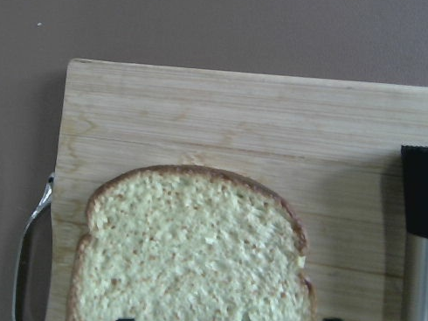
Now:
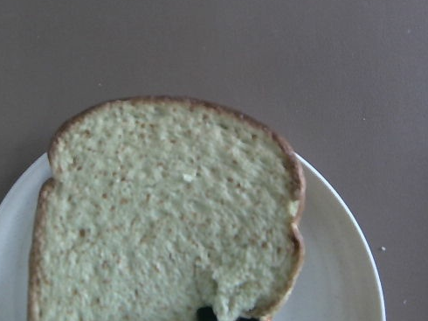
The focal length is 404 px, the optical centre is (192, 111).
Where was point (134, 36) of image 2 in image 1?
out of view
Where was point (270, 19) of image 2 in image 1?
out of view
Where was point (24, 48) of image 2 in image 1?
out of view
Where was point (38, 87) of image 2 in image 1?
out of view
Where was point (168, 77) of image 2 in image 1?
out of view
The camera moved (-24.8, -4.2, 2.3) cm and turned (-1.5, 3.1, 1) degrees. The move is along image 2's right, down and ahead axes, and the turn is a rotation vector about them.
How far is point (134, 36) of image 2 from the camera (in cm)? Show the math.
Match in image 1: out of view, so can't triangulate
Depth by eye ≈ 22.9 cm
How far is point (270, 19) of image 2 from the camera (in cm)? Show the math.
Match in image 1: out of view, so can't triangulate
Depth by eye ≈ 22.1 cm
